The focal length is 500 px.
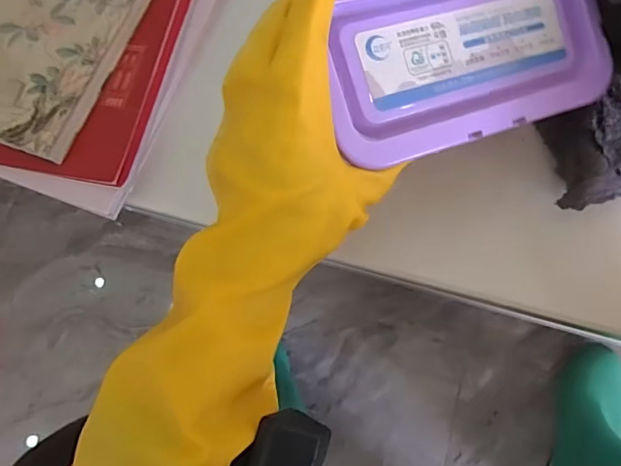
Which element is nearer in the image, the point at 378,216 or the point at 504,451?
the point at 378,216

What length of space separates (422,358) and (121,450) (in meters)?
0.55

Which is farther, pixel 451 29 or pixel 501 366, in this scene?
pixel 501 366

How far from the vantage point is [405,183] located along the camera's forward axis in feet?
1.29

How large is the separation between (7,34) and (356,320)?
551mm

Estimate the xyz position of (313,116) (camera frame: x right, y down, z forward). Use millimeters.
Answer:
(2, -55, 231)

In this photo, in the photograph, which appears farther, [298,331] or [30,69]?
[298,331]

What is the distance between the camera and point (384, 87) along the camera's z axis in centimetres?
25.3

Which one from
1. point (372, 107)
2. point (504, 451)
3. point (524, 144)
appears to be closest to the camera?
point (372, 107)

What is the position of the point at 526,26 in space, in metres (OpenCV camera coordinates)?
(0.127, -0.120, 0.269)

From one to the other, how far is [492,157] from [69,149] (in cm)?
32.6

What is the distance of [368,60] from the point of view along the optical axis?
0.25m

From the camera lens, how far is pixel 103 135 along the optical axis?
1.278ft

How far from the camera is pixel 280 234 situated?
0.777 ft

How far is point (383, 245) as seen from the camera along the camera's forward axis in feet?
1.30

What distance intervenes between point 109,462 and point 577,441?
0.59m

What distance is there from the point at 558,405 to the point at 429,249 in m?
0.41

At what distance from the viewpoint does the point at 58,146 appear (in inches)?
14.85

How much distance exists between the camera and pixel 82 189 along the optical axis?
376 millimetres

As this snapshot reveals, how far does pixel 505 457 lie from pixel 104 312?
63.2 cm

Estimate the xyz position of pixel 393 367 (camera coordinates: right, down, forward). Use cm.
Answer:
(12.3, 19.1, 72.4)

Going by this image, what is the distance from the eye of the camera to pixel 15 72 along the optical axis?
15.17 inches

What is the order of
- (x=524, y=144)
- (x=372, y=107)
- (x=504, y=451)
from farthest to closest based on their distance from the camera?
1. (x=504, y=451)
2. (x=524, y=144)
3. (x=372, y=107)
